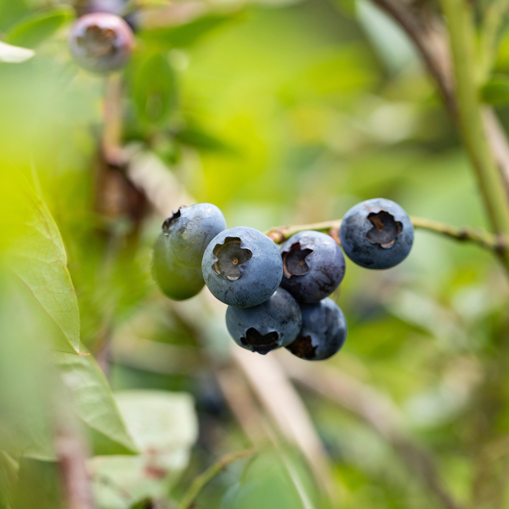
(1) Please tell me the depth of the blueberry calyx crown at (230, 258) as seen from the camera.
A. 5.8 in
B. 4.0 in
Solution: A
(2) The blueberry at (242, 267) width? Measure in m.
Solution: 0.015 m
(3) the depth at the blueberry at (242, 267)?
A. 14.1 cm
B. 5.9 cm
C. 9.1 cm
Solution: A
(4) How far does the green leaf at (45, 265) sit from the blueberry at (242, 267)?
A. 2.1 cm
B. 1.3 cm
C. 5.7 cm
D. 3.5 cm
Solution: D
